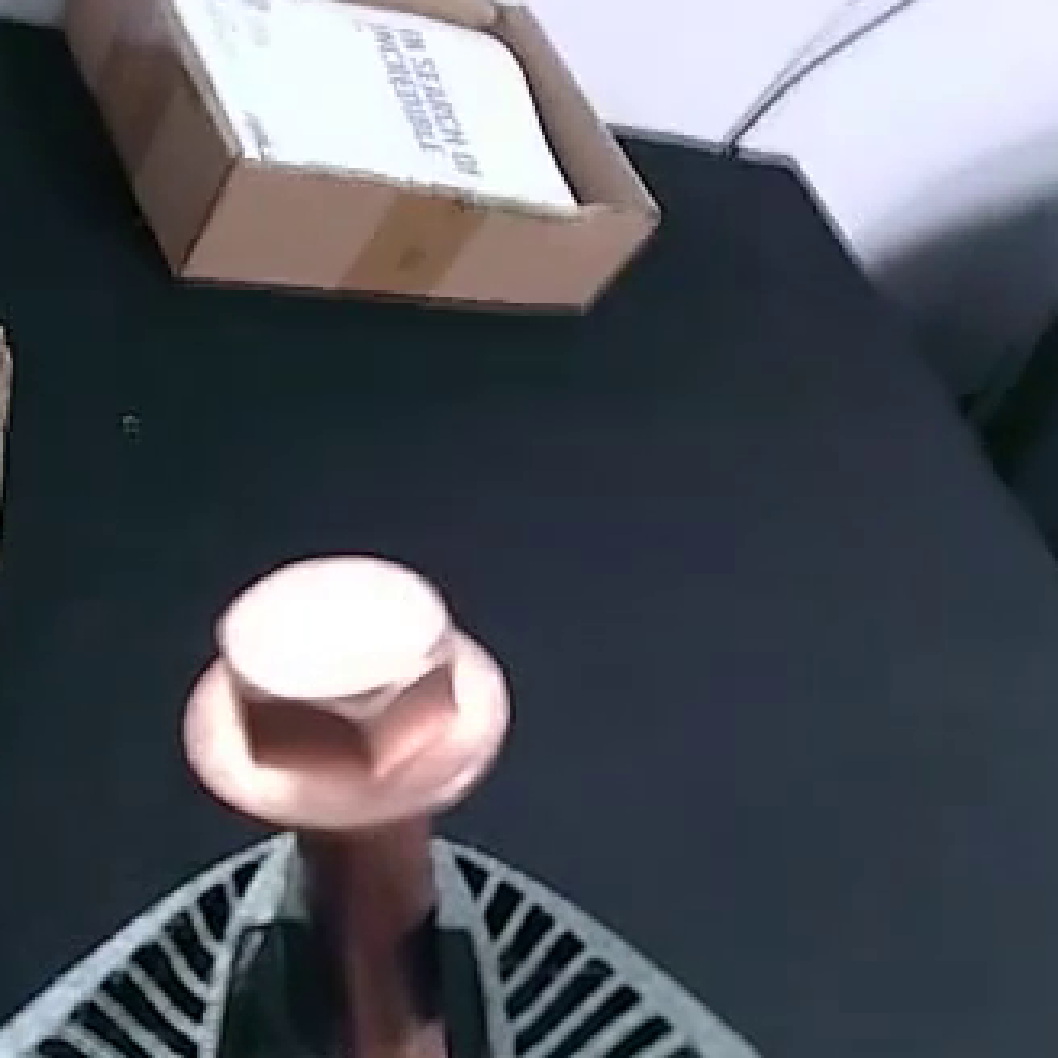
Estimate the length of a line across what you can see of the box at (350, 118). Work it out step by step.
True size ≈ 18.5 cm
Endpoints: (98, 97), (612, 140)
Size in pixels = sqrt((612 - 98)^2 + (140 - 97)^2) = 516 px
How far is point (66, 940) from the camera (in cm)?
33.0
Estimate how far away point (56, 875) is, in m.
0.34
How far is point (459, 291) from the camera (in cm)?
52.5
